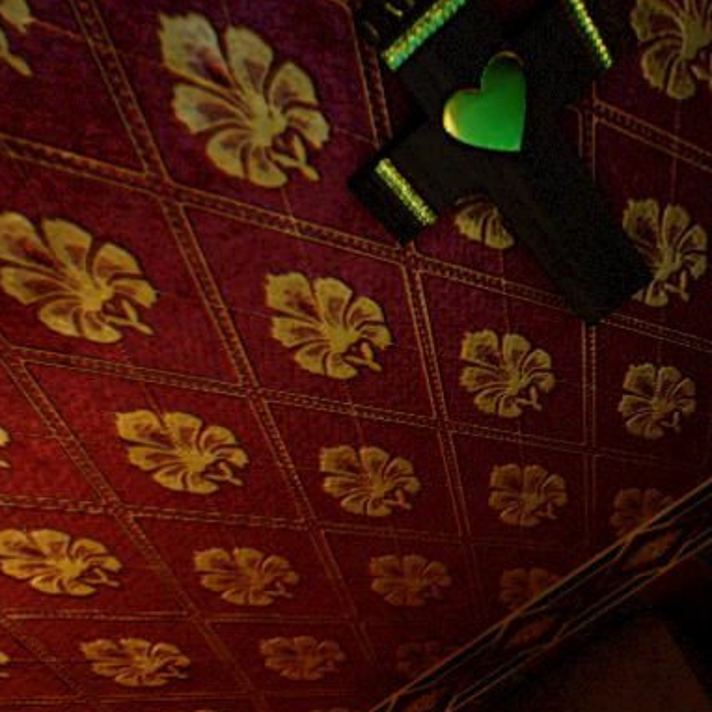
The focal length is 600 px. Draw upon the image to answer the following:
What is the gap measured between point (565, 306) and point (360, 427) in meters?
0.45

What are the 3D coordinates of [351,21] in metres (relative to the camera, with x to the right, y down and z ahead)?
(0.00, -0.43, 0.78)

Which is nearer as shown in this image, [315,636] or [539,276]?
[539,276]

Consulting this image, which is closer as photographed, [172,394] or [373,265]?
[373,265]

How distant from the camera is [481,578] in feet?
4.82

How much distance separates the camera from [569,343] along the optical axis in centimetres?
110

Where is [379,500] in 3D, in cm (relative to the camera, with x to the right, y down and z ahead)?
(6, 31, 127)

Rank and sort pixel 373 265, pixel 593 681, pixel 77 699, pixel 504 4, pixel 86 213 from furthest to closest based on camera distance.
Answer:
pixel 593 681, pixel 77 699, pixel 373 265, pixel 86 213, pixel 504 4

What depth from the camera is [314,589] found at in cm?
139

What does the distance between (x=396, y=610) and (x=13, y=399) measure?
0.97 m

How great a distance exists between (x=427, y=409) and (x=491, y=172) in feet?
1.55

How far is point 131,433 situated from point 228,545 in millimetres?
338

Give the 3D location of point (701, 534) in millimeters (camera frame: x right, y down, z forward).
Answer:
(954, 494, 1513)

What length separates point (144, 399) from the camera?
106cm

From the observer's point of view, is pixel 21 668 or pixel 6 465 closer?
pixel 6 465

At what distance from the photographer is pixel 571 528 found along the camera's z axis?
1414 mm

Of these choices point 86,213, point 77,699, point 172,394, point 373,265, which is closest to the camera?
point 86,213

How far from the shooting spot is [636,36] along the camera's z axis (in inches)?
32.3

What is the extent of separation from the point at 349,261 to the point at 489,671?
1.40 meters

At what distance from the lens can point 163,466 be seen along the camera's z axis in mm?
1141

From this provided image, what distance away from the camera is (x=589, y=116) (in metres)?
0.88

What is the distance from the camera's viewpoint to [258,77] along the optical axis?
0.81m

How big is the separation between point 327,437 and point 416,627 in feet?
2.33
